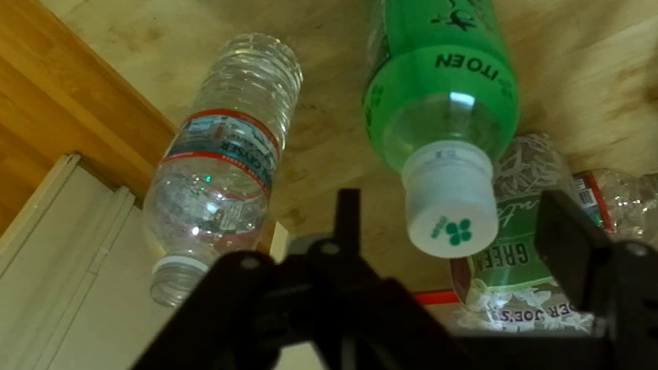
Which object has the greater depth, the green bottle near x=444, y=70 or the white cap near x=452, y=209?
Probably the green bottle.
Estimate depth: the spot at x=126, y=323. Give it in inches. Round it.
Approximately 68 inches.
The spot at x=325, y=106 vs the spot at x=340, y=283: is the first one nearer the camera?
nope
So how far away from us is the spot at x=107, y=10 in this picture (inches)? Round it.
Approximately 14 inches.
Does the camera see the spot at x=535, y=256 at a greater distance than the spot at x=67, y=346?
nope
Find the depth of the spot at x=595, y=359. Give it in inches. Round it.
Maybe 3 inches.
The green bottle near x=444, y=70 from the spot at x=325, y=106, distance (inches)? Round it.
roughly 8 inches
